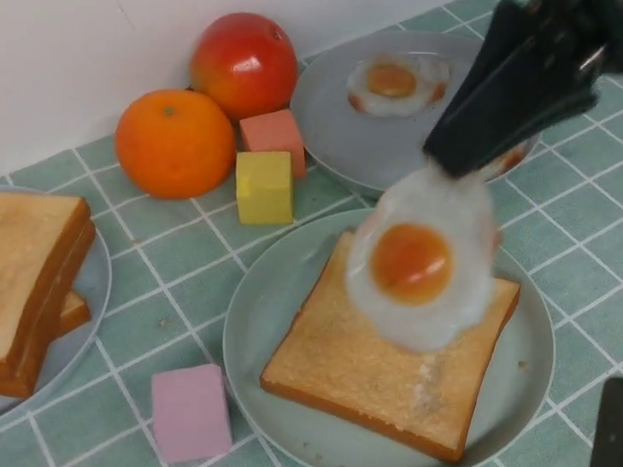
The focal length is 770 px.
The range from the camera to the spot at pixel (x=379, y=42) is 25.8 in.
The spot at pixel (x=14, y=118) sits 21.3 in from the camera.
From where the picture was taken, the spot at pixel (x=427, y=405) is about 15.7 in away.
